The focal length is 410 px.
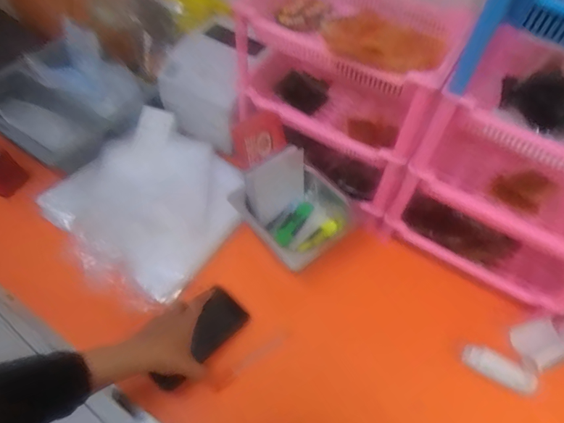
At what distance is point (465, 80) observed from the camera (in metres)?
0.45

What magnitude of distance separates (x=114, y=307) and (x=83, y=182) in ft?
0.70

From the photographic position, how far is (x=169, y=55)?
71.7 cm

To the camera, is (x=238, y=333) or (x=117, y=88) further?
(x=117, y=88)

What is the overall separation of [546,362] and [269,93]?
0.61m

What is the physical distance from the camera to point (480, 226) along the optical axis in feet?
2.22

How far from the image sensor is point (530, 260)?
2.386ft

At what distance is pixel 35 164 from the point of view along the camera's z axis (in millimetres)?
669

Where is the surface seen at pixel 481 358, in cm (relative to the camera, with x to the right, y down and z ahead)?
(29.2, 21.5, 59.9)

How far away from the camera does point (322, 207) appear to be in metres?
0.71

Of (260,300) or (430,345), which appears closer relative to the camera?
(260,300)

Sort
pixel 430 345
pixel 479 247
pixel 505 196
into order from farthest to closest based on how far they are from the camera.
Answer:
pixel 430 345 > pixel 479 247 > pixel 505 196

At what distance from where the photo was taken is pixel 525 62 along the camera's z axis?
0.56 m

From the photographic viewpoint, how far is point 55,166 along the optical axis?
678 mm

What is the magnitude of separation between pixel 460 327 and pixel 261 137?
479 mm

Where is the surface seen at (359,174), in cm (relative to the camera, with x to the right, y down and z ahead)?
(14.2, -6.8, 74.6)

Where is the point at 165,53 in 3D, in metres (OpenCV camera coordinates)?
(-0.208, -0.284, 0.735)

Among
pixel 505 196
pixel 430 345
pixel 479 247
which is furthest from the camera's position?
pixel 430 345

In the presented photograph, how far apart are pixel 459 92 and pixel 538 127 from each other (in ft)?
0.42

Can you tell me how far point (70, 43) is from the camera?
0.70 meters

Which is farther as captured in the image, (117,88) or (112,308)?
(117,88)

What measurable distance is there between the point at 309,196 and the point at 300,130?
0.13m

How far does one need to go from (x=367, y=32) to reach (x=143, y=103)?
0.41 meters
